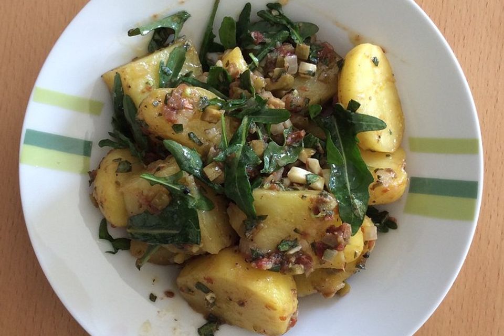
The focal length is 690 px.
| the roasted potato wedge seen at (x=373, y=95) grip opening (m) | 0.027 |
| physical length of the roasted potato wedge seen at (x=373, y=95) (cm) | 5.4 |
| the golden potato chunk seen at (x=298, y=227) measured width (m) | 0.039 |
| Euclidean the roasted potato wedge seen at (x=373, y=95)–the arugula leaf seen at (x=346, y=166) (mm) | 38 |
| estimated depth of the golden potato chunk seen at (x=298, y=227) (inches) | 12.5 |
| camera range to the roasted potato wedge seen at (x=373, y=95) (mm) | 341 |
